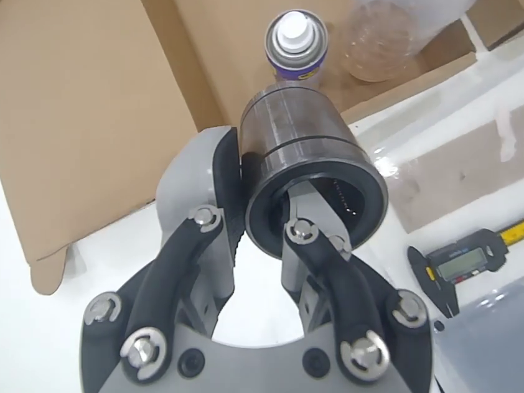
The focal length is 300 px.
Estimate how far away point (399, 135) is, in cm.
27.7
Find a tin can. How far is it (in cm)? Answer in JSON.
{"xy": [297, 40], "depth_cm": 18.5}
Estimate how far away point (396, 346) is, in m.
0.066
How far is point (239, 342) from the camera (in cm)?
29.2
